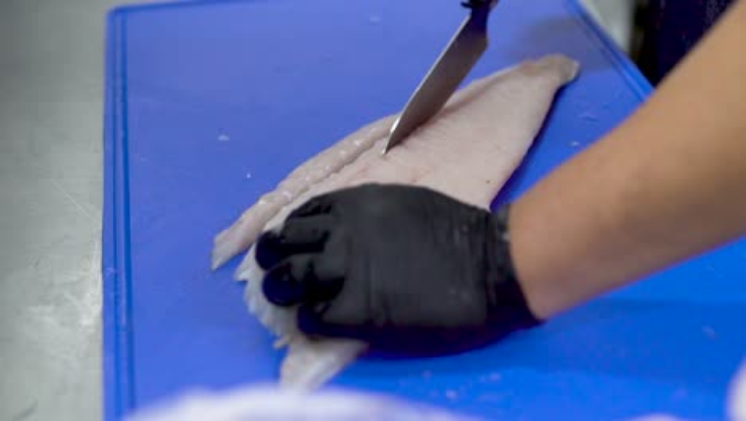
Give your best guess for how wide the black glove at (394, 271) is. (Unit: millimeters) 96 millimeters
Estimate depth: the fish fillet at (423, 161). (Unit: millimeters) 944 millimeters
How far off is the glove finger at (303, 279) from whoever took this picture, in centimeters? 79.2 centimeters
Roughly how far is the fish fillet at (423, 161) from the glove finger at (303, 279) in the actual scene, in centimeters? 18.6 centimeters
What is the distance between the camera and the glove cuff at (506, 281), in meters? 0.798 meters
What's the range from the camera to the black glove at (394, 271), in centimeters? 79.8 centimeters
